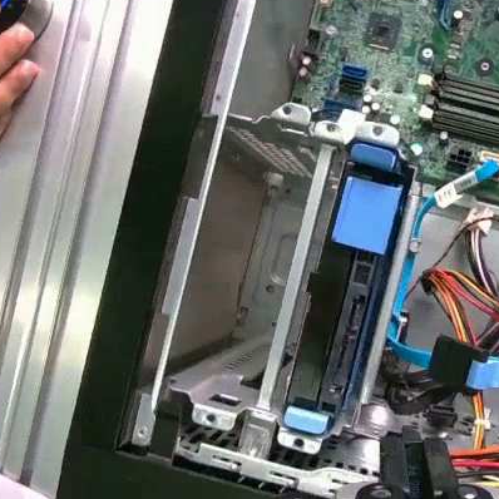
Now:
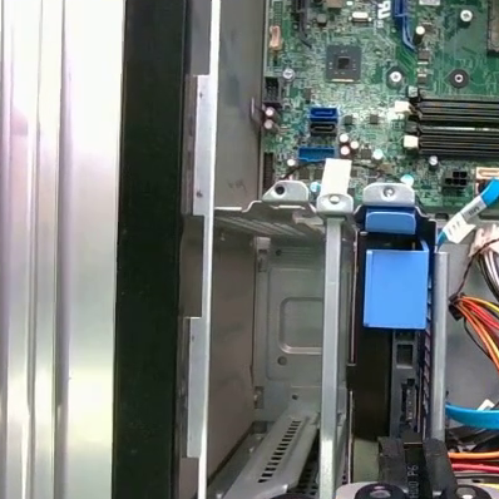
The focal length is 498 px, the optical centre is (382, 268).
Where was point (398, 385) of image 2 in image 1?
[350, 299]
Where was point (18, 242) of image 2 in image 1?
[61, 133]
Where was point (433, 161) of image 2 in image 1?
[443, 136]
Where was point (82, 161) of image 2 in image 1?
[132, 72]
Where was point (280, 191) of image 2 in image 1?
[287, 111]
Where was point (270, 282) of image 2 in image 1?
[274, 217]
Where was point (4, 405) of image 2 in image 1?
[20, 274]
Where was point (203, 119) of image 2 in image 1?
[235, 36]
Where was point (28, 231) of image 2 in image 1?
[72, 125]
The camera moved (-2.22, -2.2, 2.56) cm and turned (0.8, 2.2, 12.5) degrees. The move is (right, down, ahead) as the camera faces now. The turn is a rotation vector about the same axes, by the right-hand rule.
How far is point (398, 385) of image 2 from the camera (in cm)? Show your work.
Match in image 1: (350, 299)
Lens distortion: small
Corrected for the turn = (350, 299) rotated by (-0.8, -2.2, -12.5) degrees = (339, 314)
Disparity in y = 314 - 385 = -71 px
Pixels from centre = 314 - 268 = 46 px
Depth = (focal length * move down - pixels from centre * move ahead) / disparity = (498 * (-2.2) - 46 * 2.56) / (-71) = (-1095.6 - 117.76) / (-71) = -1213.36 / (-71) = 17.1 cm
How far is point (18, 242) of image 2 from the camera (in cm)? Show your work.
Match in image 1: (61, 133)
Lens distortion: too large to triangulate
Depth by eye ≈ 32.4 cm
